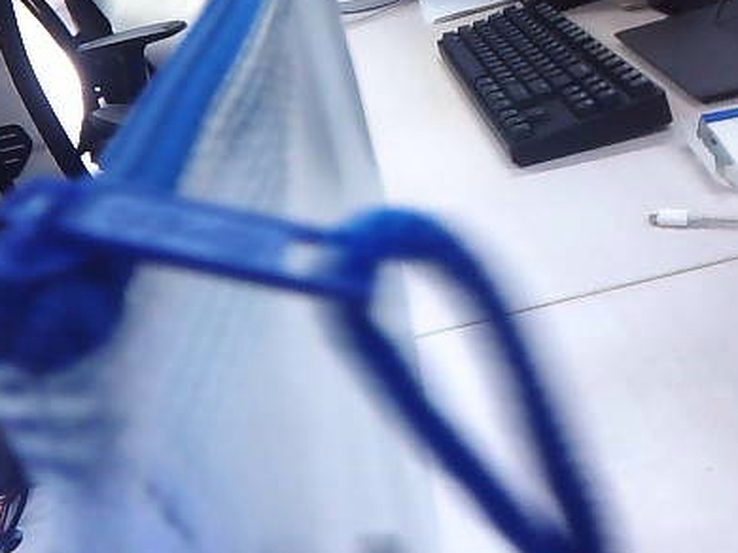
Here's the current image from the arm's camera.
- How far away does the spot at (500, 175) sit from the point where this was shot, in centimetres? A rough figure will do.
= 75
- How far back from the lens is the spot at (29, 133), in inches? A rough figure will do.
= 69
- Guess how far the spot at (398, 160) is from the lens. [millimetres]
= 822
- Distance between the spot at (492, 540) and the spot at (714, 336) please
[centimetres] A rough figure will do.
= 19
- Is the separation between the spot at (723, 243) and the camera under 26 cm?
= no
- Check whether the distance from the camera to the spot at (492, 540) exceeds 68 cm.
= no
